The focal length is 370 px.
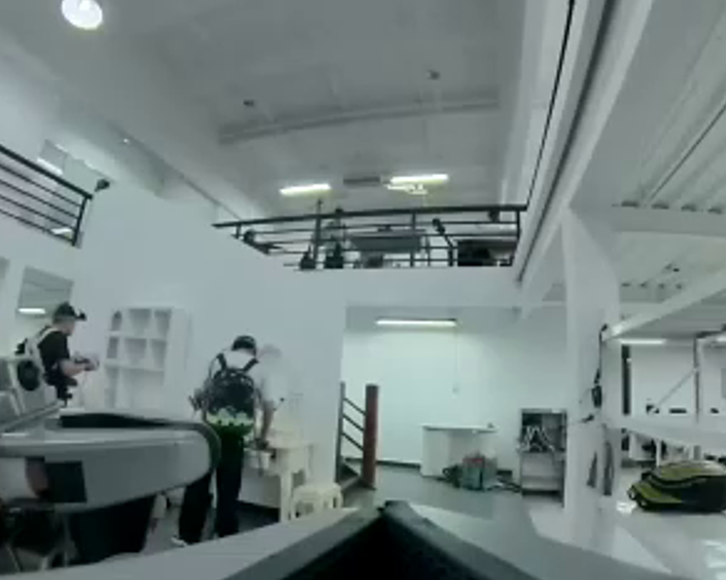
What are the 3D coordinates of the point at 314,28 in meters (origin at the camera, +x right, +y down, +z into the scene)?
(-0.649, -3.372, 4.370)

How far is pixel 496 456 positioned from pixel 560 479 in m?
1.007

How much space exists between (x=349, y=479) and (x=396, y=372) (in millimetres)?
1975

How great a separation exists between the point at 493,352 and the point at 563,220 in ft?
11.710

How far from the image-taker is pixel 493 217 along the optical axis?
4.926 metres

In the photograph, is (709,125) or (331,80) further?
(331,80)

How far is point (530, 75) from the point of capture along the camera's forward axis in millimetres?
3920

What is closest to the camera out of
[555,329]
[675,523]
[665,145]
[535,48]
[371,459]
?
[675,523]

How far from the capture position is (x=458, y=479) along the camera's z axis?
14.917 ft

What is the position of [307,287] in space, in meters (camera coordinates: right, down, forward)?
(-0.538, -0.026, 3.595)

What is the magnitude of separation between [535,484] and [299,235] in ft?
16.597

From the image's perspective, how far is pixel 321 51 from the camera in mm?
4727

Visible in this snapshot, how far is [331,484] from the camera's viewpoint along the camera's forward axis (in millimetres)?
2872

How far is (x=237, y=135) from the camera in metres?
6.604

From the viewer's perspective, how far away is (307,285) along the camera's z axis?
360.2 cm

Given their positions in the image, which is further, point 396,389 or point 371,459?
point 396,389

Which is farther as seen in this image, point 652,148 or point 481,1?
point 481,1

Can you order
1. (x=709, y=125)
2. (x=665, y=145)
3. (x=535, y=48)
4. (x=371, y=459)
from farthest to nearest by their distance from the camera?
(x=371, y=459) > (x=535, y=48) > (x=665, y=145) > (x=709, y=125)

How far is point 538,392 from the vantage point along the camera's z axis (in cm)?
504.1

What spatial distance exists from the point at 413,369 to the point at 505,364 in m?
1.407

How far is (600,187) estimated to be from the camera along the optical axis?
1809 millimetres

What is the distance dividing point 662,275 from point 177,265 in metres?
5.392

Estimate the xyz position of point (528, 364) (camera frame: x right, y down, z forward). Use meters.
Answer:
(2.455, 1.090, 5.190)
